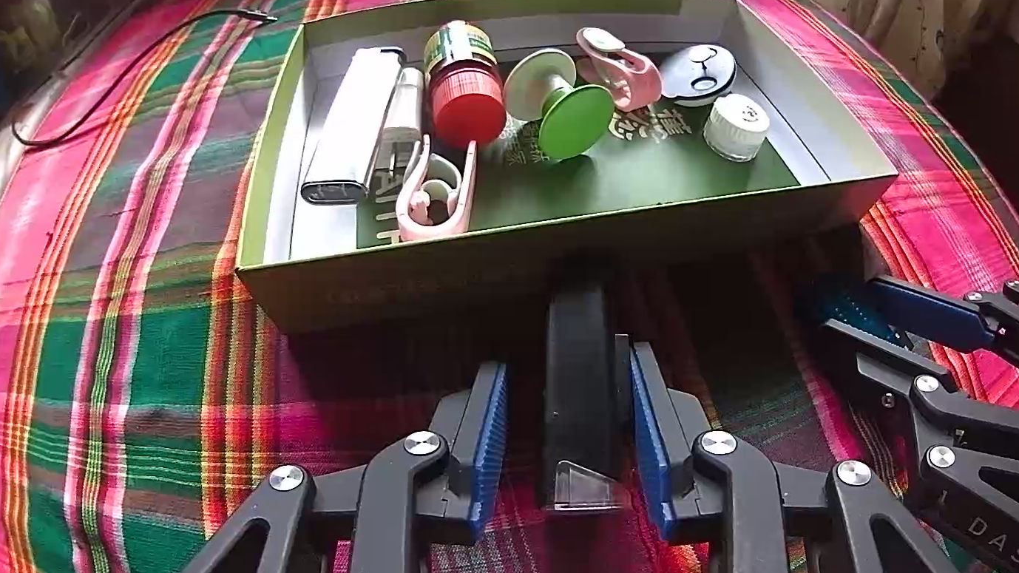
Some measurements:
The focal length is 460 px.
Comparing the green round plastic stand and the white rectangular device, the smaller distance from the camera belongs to the white rectangular device.
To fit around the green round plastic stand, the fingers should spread 3.3cm.
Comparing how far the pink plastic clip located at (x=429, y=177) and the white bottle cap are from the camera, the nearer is the pink plastic clip.
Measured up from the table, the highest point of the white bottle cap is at 2.2cm.
